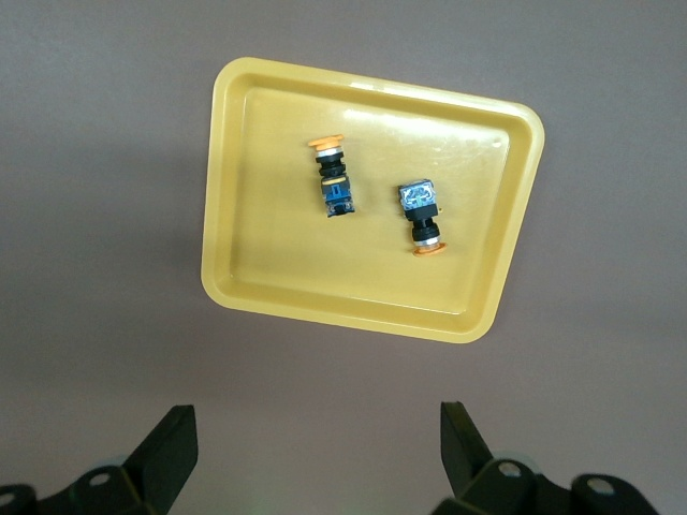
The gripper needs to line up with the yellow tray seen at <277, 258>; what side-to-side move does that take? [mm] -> My estimate is 65 millimeters left.
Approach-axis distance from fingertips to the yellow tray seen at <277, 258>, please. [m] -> 0.324 meters forward.
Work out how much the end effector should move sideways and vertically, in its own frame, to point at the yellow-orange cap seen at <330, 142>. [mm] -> Go 2 millimeters left and 146 millimeters up.
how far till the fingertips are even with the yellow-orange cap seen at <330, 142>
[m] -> About 0.268 meters, forward only.
